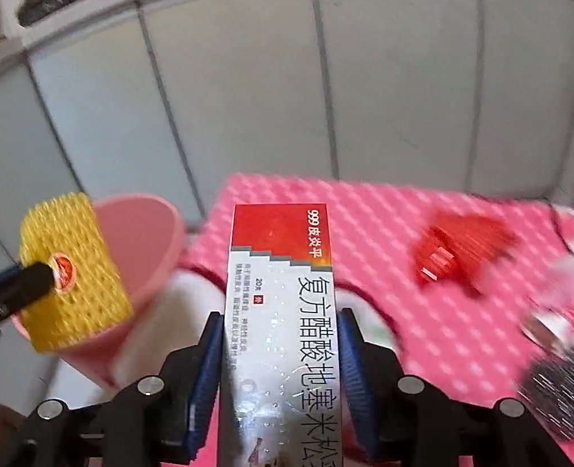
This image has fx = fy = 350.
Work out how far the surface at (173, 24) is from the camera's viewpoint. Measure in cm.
65.5
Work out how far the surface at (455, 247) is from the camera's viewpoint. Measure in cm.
21.5
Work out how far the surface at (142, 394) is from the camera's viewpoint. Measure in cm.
7.2
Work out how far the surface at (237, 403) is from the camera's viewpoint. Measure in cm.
10.0
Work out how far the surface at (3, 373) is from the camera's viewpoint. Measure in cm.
55.5
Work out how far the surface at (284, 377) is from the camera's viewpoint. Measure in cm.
10.5
